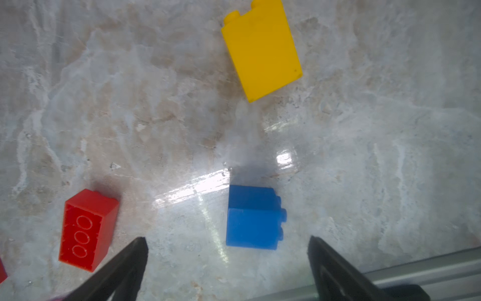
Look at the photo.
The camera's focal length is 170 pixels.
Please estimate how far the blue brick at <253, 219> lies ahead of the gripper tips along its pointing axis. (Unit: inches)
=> 0.9 inches.
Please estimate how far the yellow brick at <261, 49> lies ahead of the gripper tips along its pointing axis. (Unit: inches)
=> 1.5 inches.
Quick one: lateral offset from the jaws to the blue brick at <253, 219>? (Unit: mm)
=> 19 millimetres to the right.
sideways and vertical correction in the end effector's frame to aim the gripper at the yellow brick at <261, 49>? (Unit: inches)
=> 0.7 inches to the right; 3.6 inches up.
